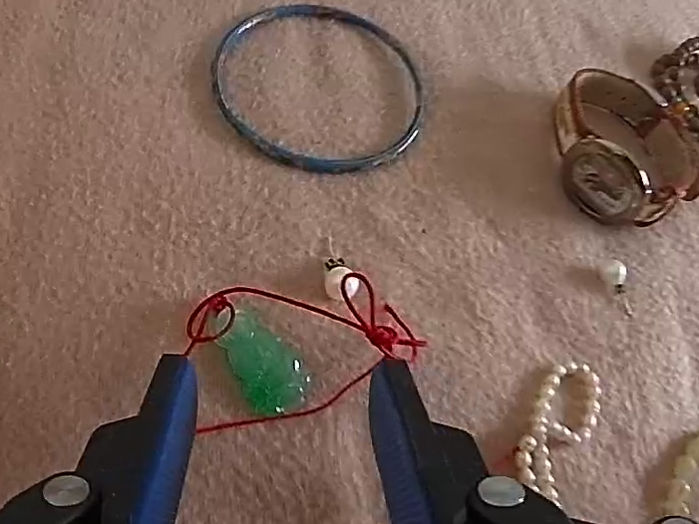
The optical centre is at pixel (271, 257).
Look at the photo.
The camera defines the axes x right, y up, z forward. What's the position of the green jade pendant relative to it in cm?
(-0.1, -3.9, 14.8)
